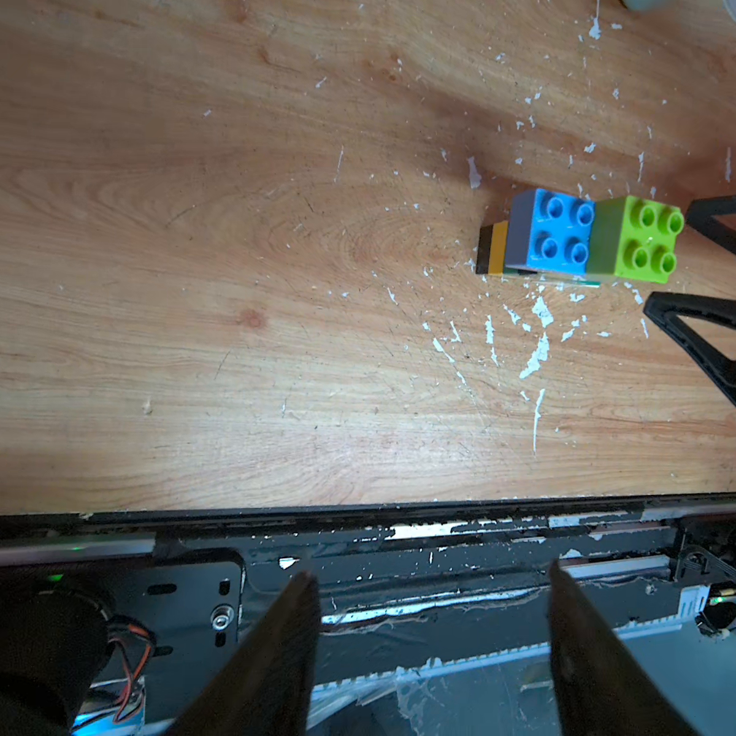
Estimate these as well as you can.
Q1. can u tell if the blue brick at (552, 218) is left or right of gripper
A1. Right

Q2. Ignoring left-right and up-down, how far ahead of the fingers along the gripper's pointing direction is the blue brick at (552, 218)? (Unit: centimeters)
A2. 12.3 cm

Q3. Gripper-frame vertical error to the blue brick at (552, 218)? (Unit: centimeters)
A3. Up: 5.7 cm

